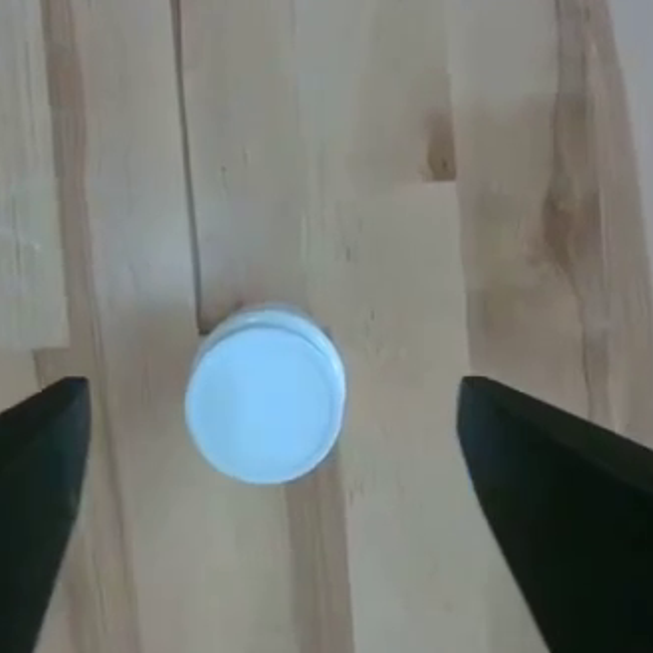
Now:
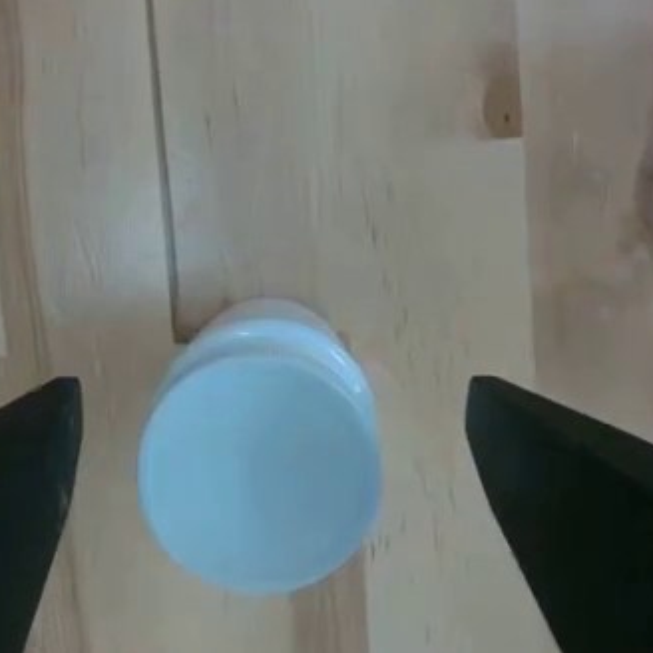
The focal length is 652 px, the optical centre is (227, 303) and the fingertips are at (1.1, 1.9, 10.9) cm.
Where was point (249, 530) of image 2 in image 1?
[262, 442]
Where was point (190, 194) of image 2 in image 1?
[210, 225]
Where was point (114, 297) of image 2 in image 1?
[152, 301]
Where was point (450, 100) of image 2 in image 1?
[403, 151]
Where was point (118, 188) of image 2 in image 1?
[156, 220]
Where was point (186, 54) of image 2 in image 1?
[207, 121]
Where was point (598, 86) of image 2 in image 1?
[511, 142]
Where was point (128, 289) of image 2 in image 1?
[163, 295]
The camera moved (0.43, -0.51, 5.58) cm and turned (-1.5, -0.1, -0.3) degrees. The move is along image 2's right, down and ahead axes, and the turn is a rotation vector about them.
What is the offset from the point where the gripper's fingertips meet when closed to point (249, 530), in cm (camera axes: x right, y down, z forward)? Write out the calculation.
Same point in image 1: (262, 442)
Lens distortion: small
Without the rotation = (262, 442) rotated by (1.5, 0.1, 0.3) degrees = (262, 424)
Disparity in y = 424 − 530 = -106 px
Pixels from centre = 424 − 303 = 121 px
Depth = (focal length × move down − pixels from centre × move ahead) ÷ disparity = (652 × (-0.51) − 121 × 5.58) ÷ (-106) = (-332.52 − 675.18) ÷ (-106) = -1007.7 ÷ (-106) = 9.5 cm
Right of the camera = (x − centre x) × depth ÷ focal length = (249 − 227) × 9.5 ÷ 652 = 0.3 cm
Down from the camera = (y − centre y) × depth ÷ focal length = (530 − 303) × 9.5 ÷ 652 = 3.3 cm
Offset = (right, down, depth) − fingertips = (0.3, 3.3, 9.5) − (1.1, 1.9, 10.9) = (-0.8, 1.4, -1.4) cm
If I closed now, would that point be between the fingertips? yes
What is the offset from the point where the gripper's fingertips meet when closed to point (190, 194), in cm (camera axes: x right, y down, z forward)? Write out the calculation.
Same point in image 1: (210, 225)
Lens distortion: small
Without the rotation = (210, 225) rotated by (1.5, 0.1, 0.3) degrees = (212, 208)
Disparity in x = 212 − 190 = 22 px
Pixels from centre = 212 − 227 = -15 px
Depth = (focal length × move right − pixels from centre × move ahead) ÷ disparity = (652 × 0.43 − (-15) × 5.58) ÷ 22 = (280.36 − (-83.7)) ÷ 22 = 364.06 ÷ 22 = 16.5 cm
Right of the camera = (x − centre x) × depth ÷ focal length = (190 − 227) × 16.5 ÷ 652 = -0.9 cm
Down from the camera = (y − centre y) × depth ÷ focal length = (194 − 303) × 16.5 ÷ 652 = -2.8 cm
Offset = (right, down, depth) − fingertips = (-0.9, -2.8, 16.5) − (1.1, 1.9, 10.9) = (-2.0, -4.7, 5.6) cm
If I closed now, would that point be between the fingertips? no
